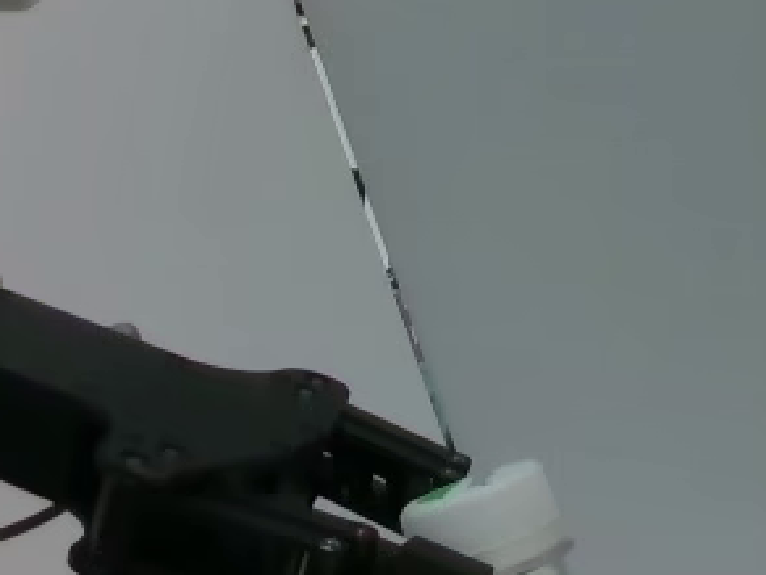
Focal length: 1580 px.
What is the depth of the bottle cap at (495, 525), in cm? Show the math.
Real span ≈ 2.5 cm
Opposite edges: (442, 545), (555, 503)
Span in the image = √((555 - 442)² + (545 - 503)²) = 121 px
Depth = focal length × real span / span in the image = 1580 × 2.5 / 121 = 32.6 cm
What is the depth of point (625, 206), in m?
0.779
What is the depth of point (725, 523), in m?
0.782
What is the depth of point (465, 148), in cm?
87.1
